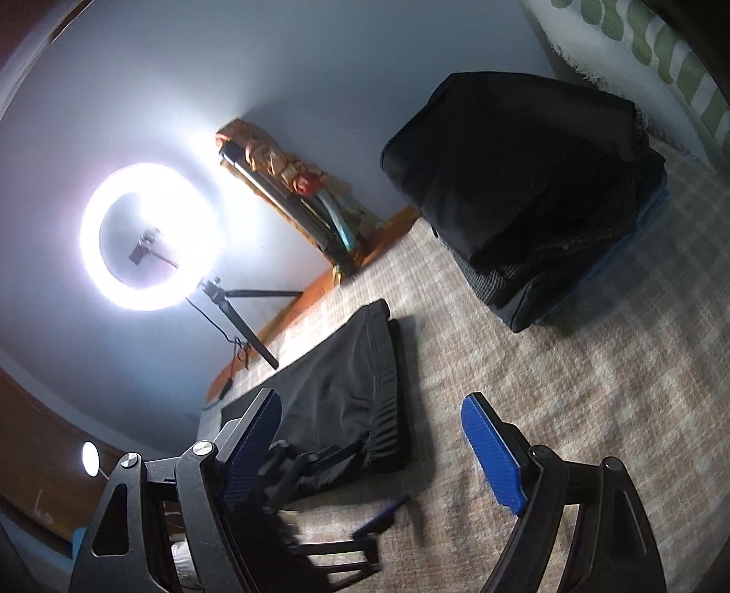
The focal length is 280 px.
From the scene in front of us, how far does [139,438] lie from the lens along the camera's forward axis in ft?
3.747

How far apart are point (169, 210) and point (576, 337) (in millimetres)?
599

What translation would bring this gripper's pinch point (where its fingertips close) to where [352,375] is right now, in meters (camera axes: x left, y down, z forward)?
(0.017, 0.035, 0.200)

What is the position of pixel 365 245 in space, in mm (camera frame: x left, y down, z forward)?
(1, -114, 460)

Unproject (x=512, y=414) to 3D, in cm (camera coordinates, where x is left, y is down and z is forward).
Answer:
(-12.2, 8.4, 20.3)

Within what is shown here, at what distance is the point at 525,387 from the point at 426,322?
0.138 m

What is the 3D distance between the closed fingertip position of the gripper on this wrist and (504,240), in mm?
118

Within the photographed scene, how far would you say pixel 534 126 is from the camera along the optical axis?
0.147 metres

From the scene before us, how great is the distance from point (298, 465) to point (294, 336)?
31.0 centimetres

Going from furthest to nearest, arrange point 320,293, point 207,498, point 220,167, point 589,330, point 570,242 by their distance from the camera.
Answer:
point 320,293
point 220,167
point 589,330
point 570,242
point 207,498

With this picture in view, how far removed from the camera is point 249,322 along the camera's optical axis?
62.1 cm

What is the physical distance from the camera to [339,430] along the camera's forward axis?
0.300m

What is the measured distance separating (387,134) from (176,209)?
379 millimetres

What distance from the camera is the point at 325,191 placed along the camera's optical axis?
0.379 metres

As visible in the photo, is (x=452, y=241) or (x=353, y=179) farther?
(x=353, y=179)

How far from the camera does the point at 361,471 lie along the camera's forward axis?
247 millimetres

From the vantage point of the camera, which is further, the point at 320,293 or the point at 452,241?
the point at 320,293

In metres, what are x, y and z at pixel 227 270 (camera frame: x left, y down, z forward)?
(0.273, -0.087, 0.509)

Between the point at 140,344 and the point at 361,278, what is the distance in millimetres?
680

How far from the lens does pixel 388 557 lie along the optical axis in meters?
0.197

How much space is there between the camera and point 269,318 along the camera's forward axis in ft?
2.049

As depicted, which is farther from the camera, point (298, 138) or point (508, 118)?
point (298, 138)

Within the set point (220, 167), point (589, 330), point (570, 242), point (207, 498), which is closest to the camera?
point (207, 498)

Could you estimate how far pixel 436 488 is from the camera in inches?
8.40

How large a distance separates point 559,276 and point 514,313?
0.159 ft

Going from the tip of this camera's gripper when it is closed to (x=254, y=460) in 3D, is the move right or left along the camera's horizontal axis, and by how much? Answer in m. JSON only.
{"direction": "left", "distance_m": 0.039}

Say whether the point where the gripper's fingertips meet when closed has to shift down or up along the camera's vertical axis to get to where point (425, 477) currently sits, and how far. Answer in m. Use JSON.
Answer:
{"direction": "down", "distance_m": 0.113}
